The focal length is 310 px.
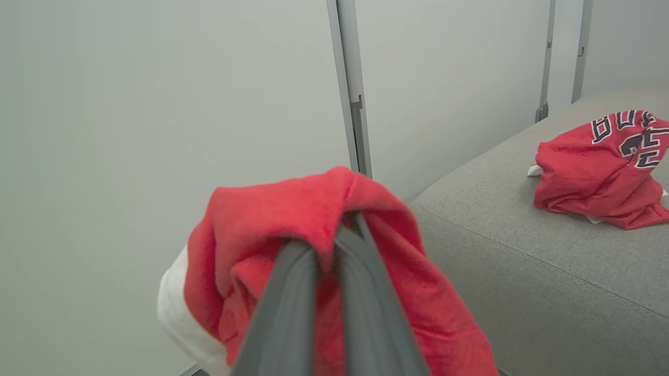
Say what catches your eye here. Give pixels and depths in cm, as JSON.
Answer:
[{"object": "grey seat", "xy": [561, 268], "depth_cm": 38.9}]

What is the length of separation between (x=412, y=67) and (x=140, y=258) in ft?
2.52

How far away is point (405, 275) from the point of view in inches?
4.23

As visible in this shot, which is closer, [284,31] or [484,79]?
[284,31]

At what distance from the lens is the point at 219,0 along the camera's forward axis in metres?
0.49

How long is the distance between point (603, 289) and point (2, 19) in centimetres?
80.2

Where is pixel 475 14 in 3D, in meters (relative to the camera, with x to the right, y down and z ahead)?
(0.441, -0.543, 0.914)

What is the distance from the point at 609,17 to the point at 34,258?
175.7 cm

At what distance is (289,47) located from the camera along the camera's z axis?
59.5cm

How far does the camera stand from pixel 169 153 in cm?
51.6

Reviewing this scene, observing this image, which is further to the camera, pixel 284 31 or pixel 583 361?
pixel 284 31

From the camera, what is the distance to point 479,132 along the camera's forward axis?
44.51 inches

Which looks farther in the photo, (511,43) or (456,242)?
(511,43)

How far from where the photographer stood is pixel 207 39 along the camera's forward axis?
500 millimetres

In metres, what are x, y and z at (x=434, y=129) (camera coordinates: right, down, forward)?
(0.318, -0.187, 0.959)

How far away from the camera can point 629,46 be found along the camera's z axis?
103.9cm

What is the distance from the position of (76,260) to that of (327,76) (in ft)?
1.87

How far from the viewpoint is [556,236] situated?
0.42m
